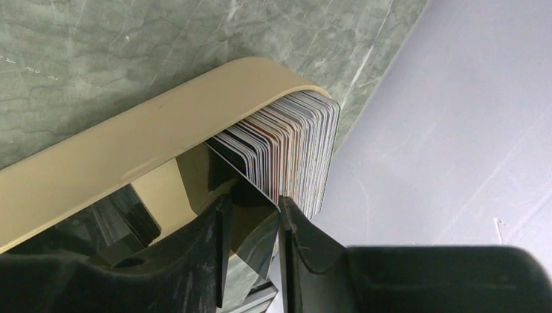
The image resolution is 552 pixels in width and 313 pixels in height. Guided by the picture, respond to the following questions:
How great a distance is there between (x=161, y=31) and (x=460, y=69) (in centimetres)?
26.5

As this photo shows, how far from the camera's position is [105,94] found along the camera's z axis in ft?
0.432

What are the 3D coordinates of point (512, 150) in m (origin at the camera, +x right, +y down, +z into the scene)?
(0.194, -0.005, 0.267)

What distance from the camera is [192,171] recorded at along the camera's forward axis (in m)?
0.157

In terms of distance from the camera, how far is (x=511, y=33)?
10.50 inches

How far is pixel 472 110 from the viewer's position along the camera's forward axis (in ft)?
0.934

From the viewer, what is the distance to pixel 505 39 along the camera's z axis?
269 millimetres

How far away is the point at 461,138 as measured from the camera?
291 mm

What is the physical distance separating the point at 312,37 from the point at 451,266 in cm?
17.9

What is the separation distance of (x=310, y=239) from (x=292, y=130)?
0.185ft

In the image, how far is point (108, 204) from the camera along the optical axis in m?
0.141

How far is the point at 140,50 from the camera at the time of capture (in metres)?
0.131

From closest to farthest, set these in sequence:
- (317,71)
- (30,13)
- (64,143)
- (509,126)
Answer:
1. (30,13)
2. (64,143)
3. (317,71)
4. (509,126)

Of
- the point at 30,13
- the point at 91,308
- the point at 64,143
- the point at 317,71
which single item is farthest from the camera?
the point at 317,71

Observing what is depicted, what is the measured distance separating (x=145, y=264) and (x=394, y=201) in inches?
11.76

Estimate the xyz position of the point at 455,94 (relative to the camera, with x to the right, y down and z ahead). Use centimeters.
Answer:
(16.1, -5.5, 29.4)

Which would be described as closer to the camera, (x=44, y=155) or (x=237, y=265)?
(x=44, y=155)

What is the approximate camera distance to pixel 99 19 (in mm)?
115

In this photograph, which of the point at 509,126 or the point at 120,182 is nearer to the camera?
the point at 120,182

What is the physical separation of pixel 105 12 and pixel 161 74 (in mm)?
34

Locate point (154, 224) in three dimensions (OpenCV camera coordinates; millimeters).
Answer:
(-64, 36, 167)

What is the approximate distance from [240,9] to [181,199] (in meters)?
0.102
